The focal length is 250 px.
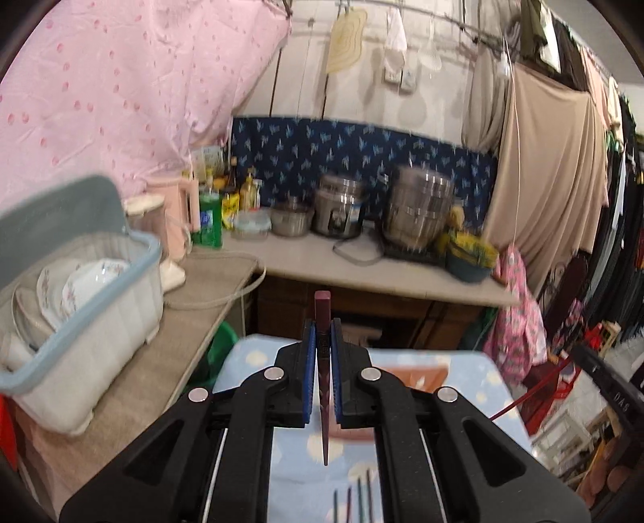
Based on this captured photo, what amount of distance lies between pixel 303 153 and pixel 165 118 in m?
0.717

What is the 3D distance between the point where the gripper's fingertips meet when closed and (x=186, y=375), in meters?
0.367

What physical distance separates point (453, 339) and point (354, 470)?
3.106 ft

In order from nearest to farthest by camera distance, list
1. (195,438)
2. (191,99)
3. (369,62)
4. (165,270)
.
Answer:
(195,438), (165,270), (191,99), (369,62)

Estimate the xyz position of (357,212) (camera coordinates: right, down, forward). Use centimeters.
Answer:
(14.5, -20.6, 102.3)

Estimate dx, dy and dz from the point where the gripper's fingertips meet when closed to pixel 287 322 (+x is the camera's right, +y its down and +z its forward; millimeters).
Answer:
(-146, 223, 882)

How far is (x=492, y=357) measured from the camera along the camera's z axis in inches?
36.02

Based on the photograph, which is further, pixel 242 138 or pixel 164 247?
pixel 242 138

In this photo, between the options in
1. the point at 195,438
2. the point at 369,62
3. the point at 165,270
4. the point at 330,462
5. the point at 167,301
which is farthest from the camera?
the point at 369,62

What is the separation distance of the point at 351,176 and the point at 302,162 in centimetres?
26.0

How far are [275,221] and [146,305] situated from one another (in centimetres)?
70.3

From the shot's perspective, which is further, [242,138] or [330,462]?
[242,138]

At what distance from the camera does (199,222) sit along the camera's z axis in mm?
661

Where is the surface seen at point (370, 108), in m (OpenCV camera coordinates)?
(0.253, -0.813, 1.122)

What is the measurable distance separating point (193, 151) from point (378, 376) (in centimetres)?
117.4

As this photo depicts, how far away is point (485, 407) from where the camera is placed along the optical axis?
40.0 cm

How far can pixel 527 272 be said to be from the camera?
1142 mm

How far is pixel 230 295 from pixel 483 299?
0.870 metres

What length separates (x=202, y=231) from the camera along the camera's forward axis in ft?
2.488

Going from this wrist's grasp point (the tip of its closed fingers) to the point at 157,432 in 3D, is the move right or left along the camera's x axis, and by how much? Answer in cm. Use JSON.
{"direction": "left", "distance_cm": 4.7}

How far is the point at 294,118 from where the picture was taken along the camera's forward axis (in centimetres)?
107.9

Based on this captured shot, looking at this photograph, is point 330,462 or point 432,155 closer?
point 330,462

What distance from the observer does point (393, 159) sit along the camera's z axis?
1.132 meters

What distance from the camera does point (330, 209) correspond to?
1.000 meters

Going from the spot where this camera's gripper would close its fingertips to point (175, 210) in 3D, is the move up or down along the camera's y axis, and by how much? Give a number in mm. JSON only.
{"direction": "up", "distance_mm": 179}

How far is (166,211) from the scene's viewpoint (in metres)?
0.577

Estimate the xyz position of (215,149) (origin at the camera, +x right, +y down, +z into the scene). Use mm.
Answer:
(-540, -562, 1068)
